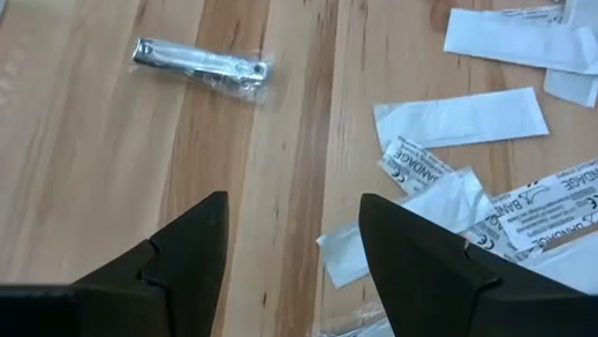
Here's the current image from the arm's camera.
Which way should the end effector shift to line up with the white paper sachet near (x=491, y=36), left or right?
Right.
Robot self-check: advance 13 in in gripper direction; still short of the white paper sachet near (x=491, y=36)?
Nope.
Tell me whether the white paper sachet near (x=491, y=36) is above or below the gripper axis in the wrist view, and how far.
1.7 in up.
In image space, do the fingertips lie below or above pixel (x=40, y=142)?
Below.
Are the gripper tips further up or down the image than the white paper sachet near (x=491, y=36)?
Down.
